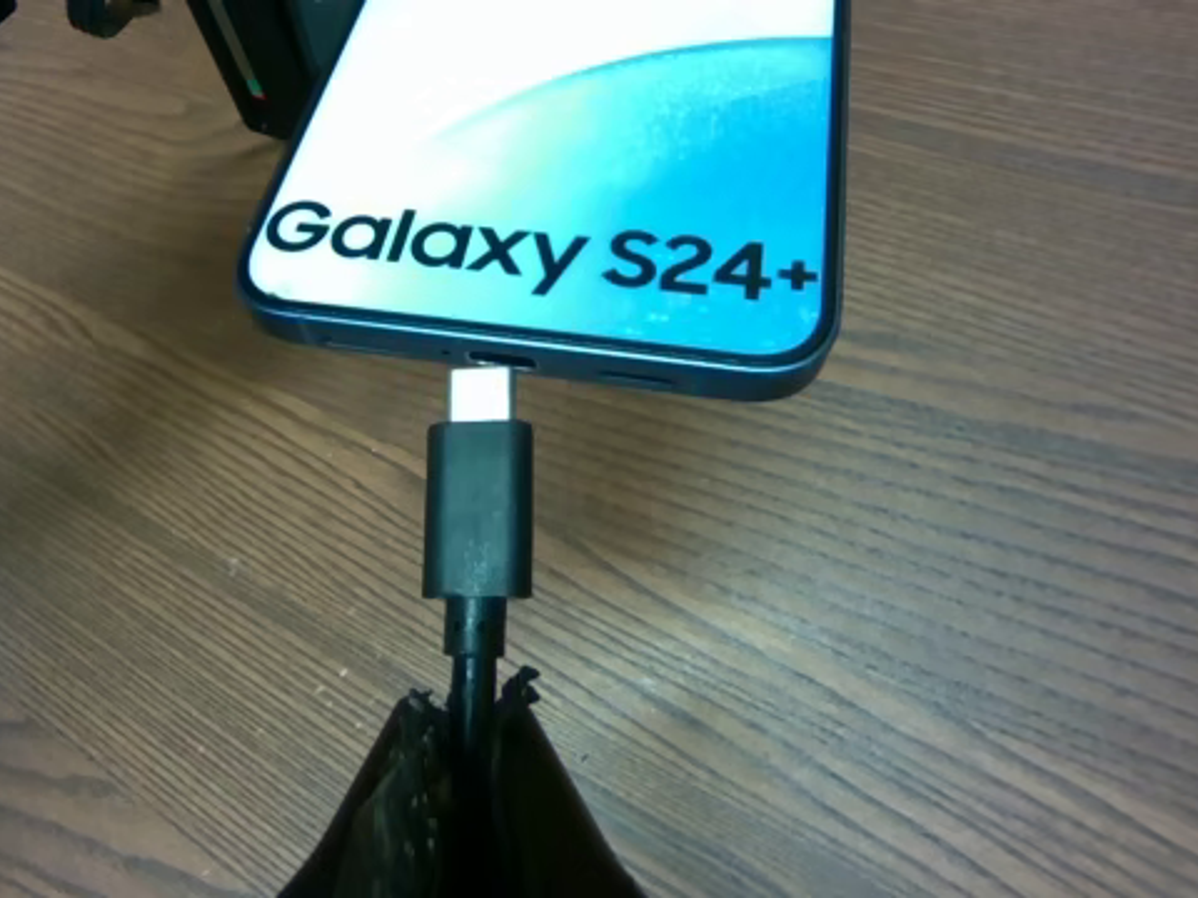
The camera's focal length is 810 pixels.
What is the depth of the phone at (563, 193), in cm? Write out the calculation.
Physical size ≈ 7.3 cm
Edge pixels: (272, 186), (839, 200)
Size in pixels = √((839 - 272)² + (200 - 186)²) = 567 px
Distance from the camera = focal length · physical size / size in pixels = 810 · 7.3 / 567 = 10.4 cm
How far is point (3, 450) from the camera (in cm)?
37.5
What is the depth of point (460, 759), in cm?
8.1
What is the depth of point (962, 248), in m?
0.306
